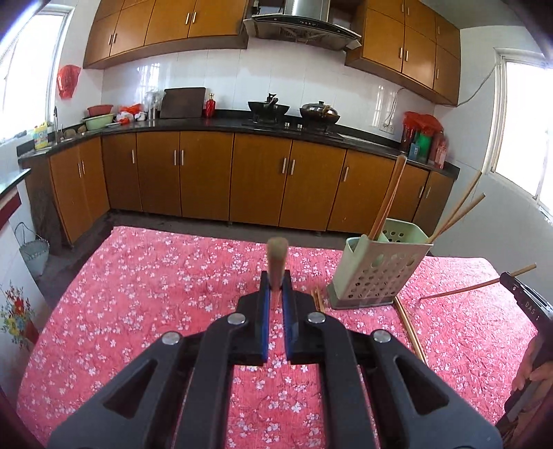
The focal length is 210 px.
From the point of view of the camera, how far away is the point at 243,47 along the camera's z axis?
132.4 cm

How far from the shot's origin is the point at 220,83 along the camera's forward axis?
1515 mm

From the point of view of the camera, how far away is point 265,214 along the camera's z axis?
1.563m

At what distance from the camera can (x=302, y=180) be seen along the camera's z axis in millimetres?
1426

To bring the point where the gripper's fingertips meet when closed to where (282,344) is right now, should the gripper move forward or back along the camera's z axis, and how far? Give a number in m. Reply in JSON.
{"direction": "forward", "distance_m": 0.119}

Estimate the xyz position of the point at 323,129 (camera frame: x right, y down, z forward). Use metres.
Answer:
(0.371, -0.744, 1.486)

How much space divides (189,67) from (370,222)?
211.1 cm

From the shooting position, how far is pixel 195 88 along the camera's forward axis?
1483 mm

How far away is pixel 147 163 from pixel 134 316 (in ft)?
4.694

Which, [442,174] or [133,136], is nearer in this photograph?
[133,136]

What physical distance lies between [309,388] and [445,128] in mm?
2410

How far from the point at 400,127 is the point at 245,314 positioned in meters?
2.323

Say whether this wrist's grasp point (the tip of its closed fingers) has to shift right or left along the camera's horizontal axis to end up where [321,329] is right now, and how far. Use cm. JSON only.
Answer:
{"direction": "right", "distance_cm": 1.8}

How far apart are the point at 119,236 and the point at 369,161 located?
148.7 cm

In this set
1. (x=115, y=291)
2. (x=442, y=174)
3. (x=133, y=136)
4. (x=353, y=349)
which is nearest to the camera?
(x=353, y=349)

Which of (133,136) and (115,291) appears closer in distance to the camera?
(115,291)

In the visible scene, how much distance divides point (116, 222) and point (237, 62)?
1.709 meters

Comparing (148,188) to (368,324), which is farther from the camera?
(148,188)

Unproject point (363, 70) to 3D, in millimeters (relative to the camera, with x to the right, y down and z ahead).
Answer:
(815, -1422, 1441)

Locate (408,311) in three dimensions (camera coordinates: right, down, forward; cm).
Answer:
(24.7, 15.9, 31.6)

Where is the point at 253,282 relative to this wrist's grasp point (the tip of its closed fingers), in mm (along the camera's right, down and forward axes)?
(-35, 59, 212)

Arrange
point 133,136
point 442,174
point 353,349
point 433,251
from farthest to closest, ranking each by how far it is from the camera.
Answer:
1. point 433,251
2. point 442,174
3. point 133,136
4. point 353,349

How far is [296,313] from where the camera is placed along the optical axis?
83mm

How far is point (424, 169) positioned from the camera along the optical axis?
1360 millimetres

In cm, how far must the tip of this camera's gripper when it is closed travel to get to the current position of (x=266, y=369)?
16.5

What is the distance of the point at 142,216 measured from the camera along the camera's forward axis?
155.7 centimetres

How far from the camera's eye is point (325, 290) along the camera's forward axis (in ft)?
1.149
